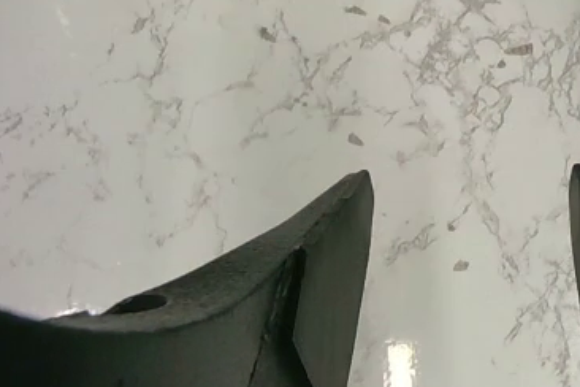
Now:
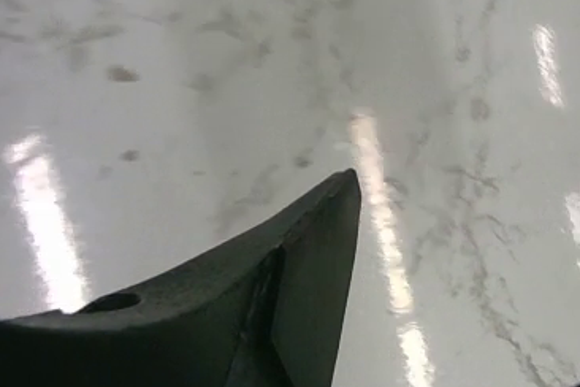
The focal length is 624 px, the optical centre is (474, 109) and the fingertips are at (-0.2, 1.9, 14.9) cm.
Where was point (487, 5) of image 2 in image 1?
out of view
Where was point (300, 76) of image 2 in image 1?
[460, 170]
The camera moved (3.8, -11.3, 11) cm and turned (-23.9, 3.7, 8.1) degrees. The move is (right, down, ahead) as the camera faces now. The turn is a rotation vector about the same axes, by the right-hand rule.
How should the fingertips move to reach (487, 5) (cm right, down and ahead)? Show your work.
In image 1: out of view, so can't triangulate
Depth by eye ≈ 33.1 cm
Right of the camera = (x - centre x) * depth / focal length = (487 - 474) * 33.1 / 624 = 0.7 cm
Down from the camera = (y - centre y) * depth / focal length = (5 - 109) * 33.1 / 624 = -5.5 cm
From the fingertips = (right, down, depth) - fingertips = (0.7, -5.5, 33.1) - (-0.2, 1.9, 14.9) = (0.9, -7.4, 18.2) cm
Would closing now pinch that exact spot? no
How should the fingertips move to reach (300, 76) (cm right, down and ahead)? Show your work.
In image 1: (460, 170)
Lens distortion: small
Corrected for the turn = (460, 170) rotated by (23.9, -3.7, -8.1) degrees = (407, -92)
Parallax in y = -92 - 76 = -168 px
Pixels from centre = -92 - 109 = -201 px
Depth = (focal length * move down - pixels from centre * move ahead) / parallax = (624 * (-11.3) - (-201) * 11) / (-168) = (-7051.2 - (-2211)) / (-168) = -4840.2 / (-168) = 28.8 cm
Right of the camera = (x - centre x) * depth / focal length = (300 - 474) * 28.8 / 624 = -8.0 cm
Down from the camera = (y - centre y) * depth / focal length = (76 - 109) * 28.8 / 624 = -1.5 cm
From the fingertips = (right, down, depth) - fingertips = (-8.0, -1.5, 28.8) - (-0.2, 1.9, 14.9) = (-7.8, -3.4, 13.9) cm
Would closing now pinch that exact spot? no
